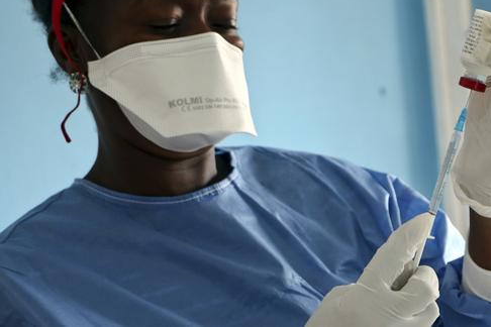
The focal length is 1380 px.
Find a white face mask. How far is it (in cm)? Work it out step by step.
Pixel: (179, 89)
Opposite edges: (88, 71), (250, 107)
Size in pixels = sqrt((250 - 88)^2 + (107 - 71)^2) = 166 px
Actual size: about 14.5 cm
Distance from the camera = focal length * actual size / size in pixels = 1380 * 14.5 / 166 = 120.5 cm
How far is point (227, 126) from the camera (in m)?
1.193
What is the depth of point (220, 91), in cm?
120.9
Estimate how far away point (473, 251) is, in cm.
119.9
